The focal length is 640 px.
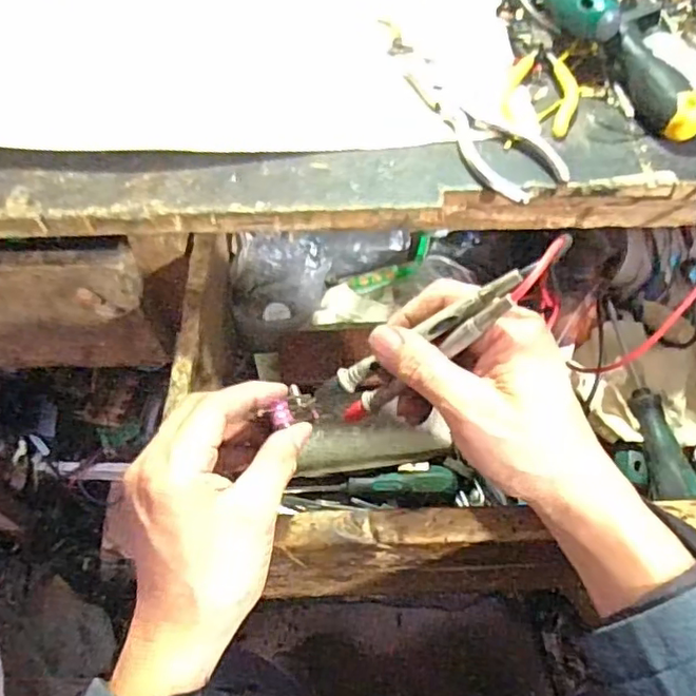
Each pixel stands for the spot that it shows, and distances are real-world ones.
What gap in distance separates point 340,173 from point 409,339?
13.4 centimetres

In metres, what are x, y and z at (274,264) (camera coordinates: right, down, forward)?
(-0.059, -0.068, 0.515)

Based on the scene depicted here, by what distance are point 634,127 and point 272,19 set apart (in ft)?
0.95

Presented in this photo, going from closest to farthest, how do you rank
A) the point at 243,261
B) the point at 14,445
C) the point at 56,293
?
the point at 56,293 → the point at 243,261 → the point at 14,445

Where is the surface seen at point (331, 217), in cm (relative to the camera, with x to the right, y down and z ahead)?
(-1.0, -7.8, 38.3)

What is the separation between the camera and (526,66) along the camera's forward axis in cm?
44.4

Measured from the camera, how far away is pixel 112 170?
41.6 cm

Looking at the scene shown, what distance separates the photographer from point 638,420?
0.44m

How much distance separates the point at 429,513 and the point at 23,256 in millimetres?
345

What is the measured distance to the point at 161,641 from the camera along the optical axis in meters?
0.29

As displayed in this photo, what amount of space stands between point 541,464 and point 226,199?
0.24 m

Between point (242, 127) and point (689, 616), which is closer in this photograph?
point (689, 616)

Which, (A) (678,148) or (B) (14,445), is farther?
(B) (14,445)

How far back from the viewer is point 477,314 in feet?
1.01

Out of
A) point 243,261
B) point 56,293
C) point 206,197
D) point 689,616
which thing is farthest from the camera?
point 243,261

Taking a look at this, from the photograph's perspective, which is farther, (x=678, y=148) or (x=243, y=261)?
(x=243, y=261)

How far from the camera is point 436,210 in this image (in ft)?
1.25

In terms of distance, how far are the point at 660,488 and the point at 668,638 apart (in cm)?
15.9

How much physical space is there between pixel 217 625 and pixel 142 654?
0.04 metres

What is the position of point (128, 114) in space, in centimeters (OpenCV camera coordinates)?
(-15.5, -16.5, 45.0)

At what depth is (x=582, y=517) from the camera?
29.5cm

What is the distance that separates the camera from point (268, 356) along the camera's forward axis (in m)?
0.50

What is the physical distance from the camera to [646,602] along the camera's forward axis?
28.6 centimetres
